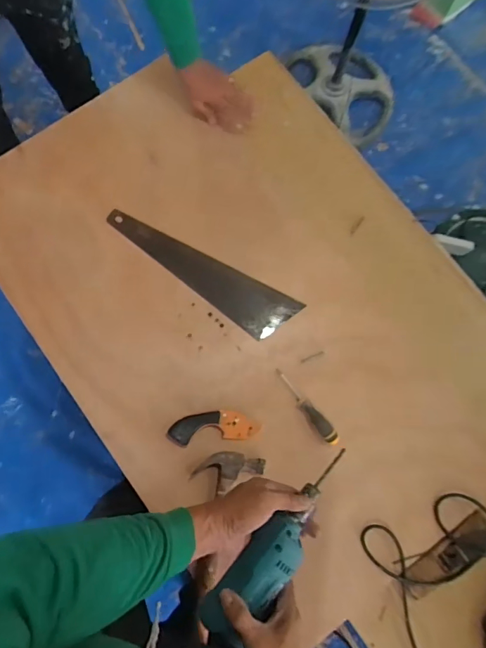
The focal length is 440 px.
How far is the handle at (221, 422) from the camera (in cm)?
81.3
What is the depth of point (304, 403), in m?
0.81
